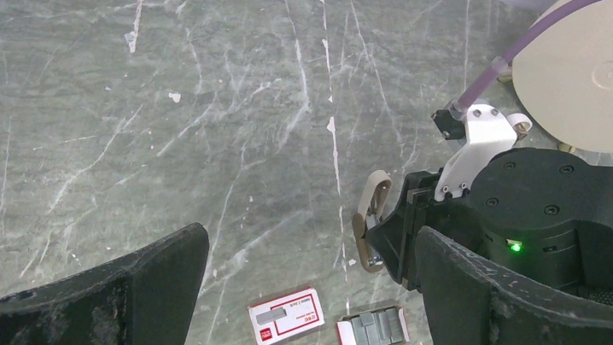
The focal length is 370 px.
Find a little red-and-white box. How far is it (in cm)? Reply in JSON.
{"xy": [287, 316], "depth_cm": 34.9}
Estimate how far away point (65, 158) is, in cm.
33.7
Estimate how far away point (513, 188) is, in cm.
18.6
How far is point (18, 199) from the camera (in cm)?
31.5
